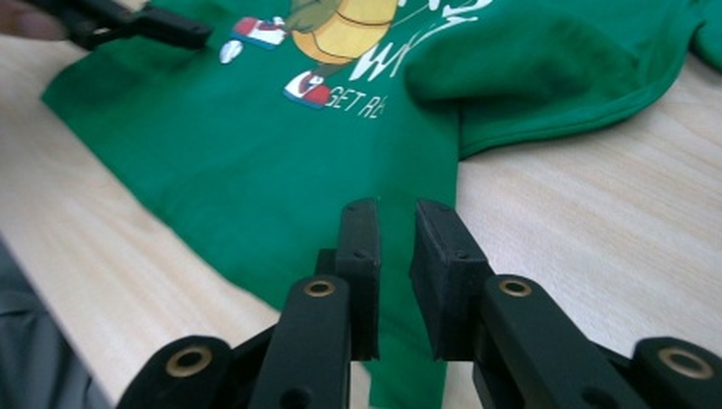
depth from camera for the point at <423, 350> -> roughly 13.2 cm
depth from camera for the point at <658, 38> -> roughly 18.0 cm
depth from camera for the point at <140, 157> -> roughly 22.3 cm
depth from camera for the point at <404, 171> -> roughly 17.1 cm
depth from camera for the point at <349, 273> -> roughly 7.4 cm
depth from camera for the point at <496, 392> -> roughly 6.3 cm
